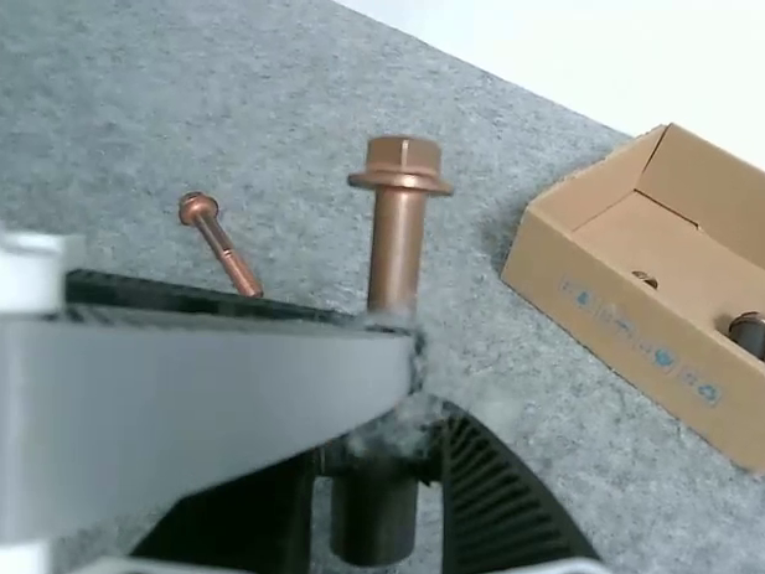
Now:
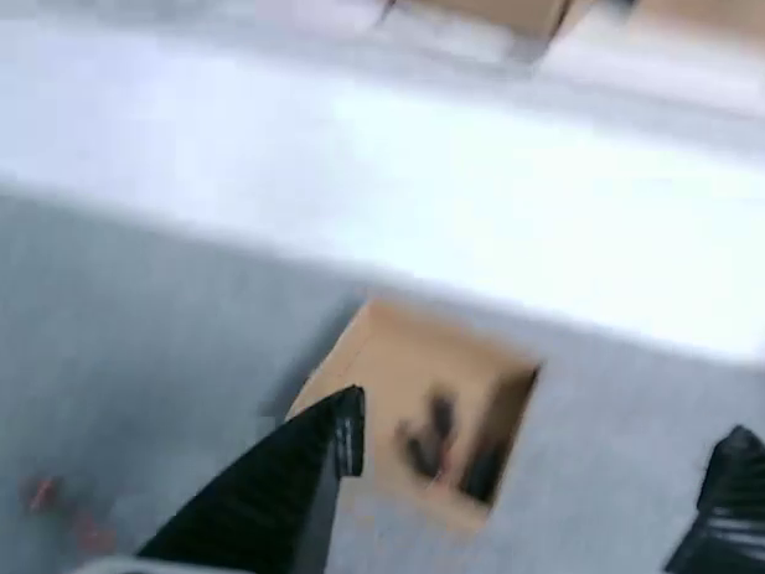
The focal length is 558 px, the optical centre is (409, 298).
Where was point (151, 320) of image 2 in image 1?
[364, 106]
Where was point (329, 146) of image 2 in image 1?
out of view
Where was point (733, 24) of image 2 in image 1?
out of view
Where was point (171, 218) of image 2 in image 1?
[405, 38]
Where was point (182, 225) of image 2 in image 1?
[415, 46]
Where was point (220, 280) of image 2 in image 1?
[445, 97]
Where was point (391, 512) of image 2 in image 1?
[634, 376]
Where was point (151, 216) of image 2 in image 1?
[385, 31]
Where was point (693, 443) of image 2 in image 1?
out of view
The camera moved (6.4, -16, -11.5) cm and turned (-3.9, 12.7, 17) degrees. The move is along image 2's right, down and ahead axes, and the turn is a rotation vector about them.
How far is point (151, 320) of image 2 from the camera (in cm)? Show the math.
In image 1: (364, 106)
Lens distortion: small
With the camera's turn undone = (364, 106) rotated by (3.9, -12.7, -17) degrees = (168, 93)
Parallax in y = 93 - 320 = -227 px
Pixels from centre = 93 - 298 = -205 px
Depth = (focal length × move down - pixels from centre × move ahead) / parallax = (558 × (-16) - (-205) × (-11.5)) / (-227) = (-8928 - 2357.5) / (-227) = -11285.5 / (-227) = 49.7 cm
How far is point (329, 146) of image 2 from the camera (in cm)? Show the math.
In image 1: out of view, so can't triangulate
Depth by eye ≈ 48.8 cm
